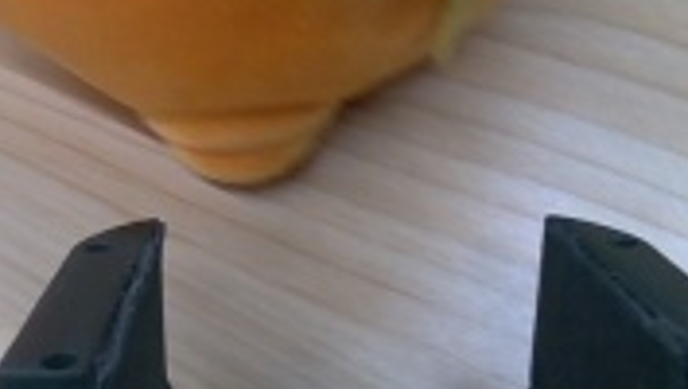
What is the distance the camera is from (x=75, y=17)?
102mm

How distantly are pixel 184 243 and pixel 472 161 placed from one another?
4.9cm

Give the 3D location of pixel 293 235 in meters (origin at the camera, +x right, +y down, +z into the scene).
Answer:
(-0.008, 0.007, 0.133)

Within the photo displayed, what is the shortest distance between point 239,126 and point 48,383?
63mm

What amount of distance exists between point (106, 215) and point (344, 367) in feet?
0.149

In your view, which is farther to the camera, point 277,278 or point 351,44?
point 277,278

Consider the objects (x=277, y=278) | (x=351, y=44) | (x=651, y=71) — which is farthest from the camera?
(x=651, y=71)

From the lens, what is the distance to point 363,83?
11.9 cm

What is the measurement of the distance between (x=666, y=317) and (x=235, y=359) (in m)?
0.066

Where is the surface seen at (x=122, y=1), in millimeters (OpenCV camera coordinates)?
(-26, -22, 97)

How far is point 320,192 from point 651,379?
72 millimetres

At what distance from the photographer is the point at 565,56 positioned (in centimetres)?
15.4

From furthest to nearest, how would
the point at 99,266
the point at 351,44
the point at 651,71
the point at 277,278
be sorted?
1. the point at 651,71
2. the point at 277,278
3. the point at 351,44
4. the point at 99,266

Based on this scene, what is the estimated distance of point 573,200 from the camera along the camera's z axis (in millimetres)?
138

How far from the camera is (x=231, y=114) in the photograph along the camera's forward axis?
0.119m

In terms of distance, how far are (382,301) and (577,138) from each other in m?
0.045

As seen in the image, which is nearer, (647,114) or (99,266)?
(99,266)

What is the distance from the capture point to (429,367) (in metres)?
0.123

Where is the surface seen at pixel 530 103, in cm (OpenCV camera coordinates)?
(3.2, -1.5, 14.8)

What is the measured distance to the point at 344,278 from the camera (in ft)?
0.426

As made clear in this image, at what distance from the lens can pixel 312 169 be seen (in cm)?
14.0

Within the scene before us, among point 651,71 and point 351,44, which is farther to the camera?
point 651,71

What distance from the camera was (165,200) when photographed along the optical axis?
13.6 cm
